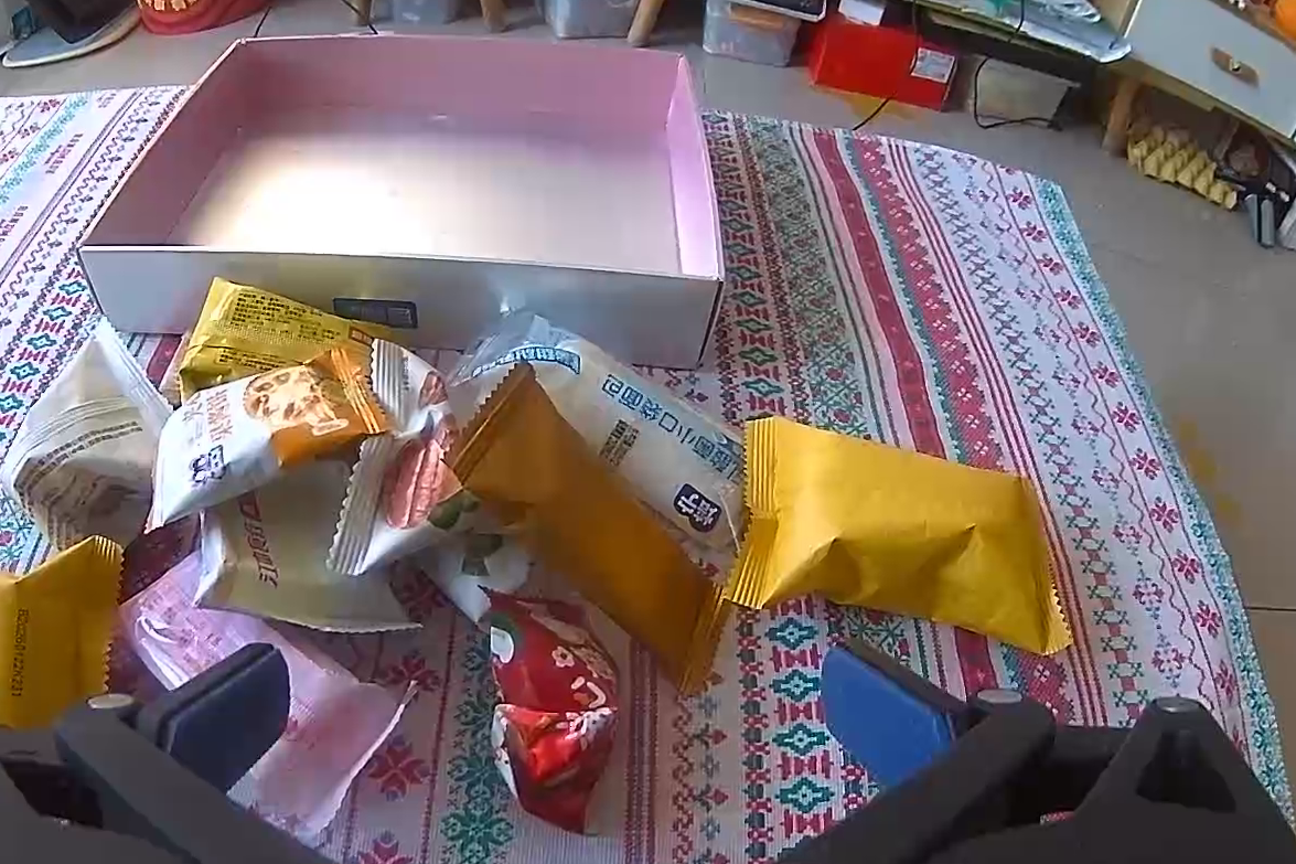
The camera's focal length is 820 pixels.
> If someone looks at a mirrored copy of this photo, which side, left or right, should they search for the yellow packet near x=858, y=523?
Left.
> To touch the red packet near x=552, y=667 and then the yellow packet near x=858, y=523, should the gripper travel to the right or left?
Right.
